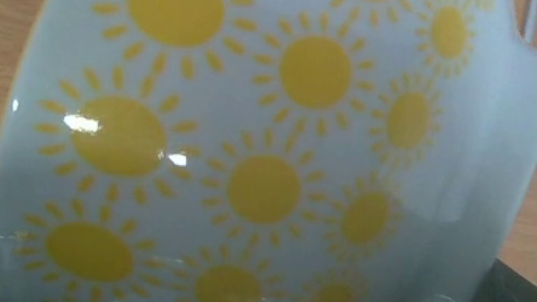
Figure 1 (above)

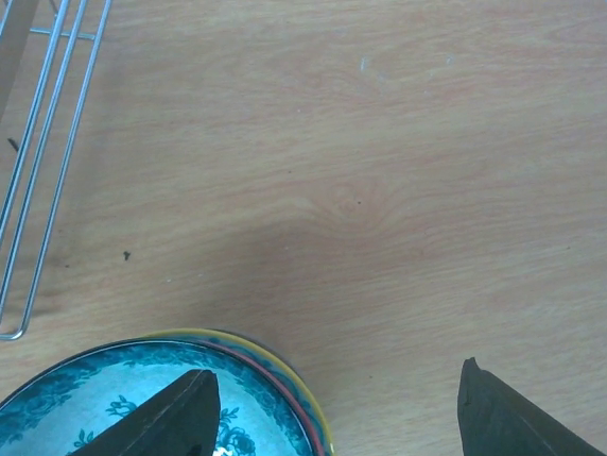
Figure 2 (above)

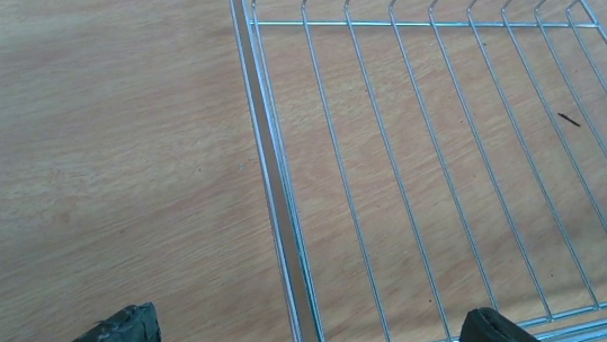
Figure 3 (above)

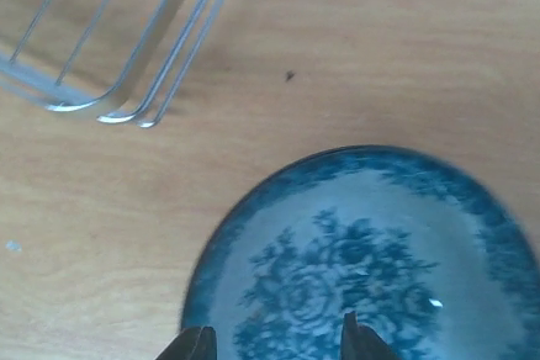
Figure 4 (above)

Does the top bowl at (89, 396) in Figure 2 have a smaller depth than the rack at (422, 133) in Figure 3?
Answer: yes
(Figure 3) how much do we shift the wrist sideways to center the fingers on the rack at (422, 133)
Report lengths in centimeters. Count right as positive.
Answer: 7.2
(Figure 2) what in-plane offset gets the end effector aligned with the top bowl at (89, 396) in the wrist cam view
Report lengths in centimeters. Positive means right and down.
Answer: [-8.8, 3.9]
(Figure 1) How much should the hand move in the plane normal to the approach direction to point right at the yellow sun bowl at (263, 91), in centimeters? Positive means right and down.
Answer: [0.3, -4.3]
